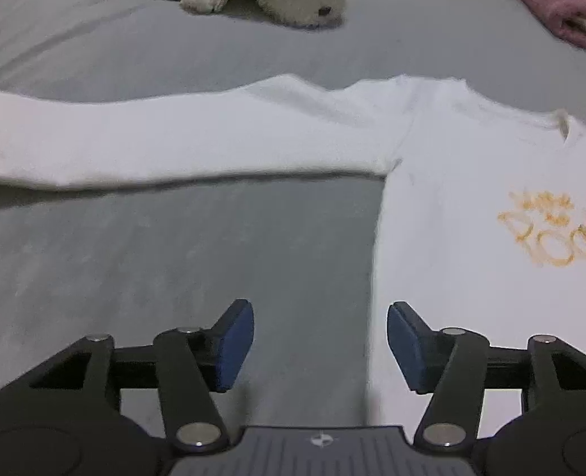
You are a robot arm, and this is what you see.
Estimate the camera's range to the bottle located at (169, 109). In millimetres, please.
Not in the image
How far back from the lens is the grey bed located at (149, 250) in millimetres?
235
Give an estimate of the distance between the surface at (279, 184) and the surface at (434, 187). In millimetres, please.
117
